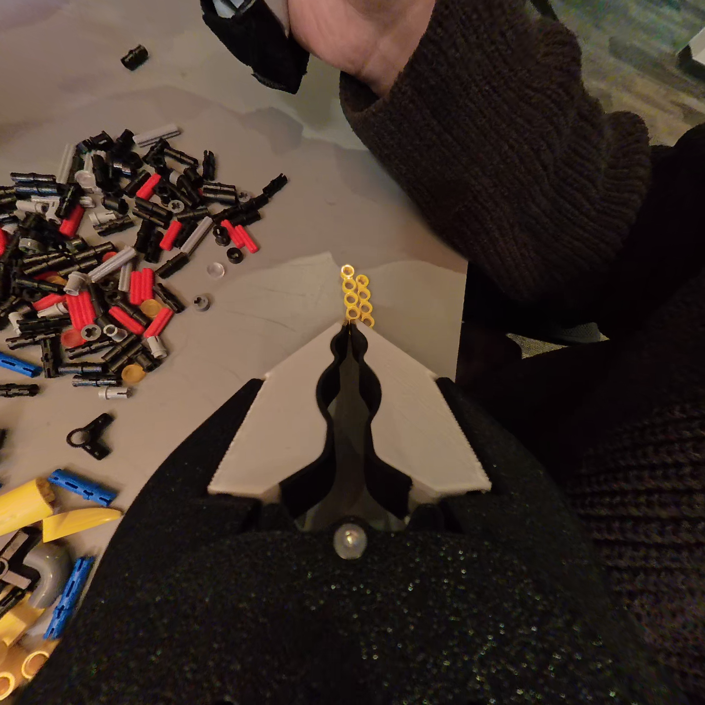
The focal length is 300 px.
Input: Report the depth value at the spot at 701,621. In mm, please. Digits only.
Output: 94
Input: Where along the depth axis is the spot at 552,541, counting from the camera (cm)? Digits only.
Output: 5.6
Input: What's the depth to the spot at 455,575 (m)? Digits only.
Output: 0.048
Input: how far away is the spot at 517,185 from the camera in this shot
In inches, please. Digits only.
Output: 6.4
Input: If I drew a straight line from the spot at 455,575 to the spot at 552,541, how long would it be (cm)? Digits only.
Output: 2.2
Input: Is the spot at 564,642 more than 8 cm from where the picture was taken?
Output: No
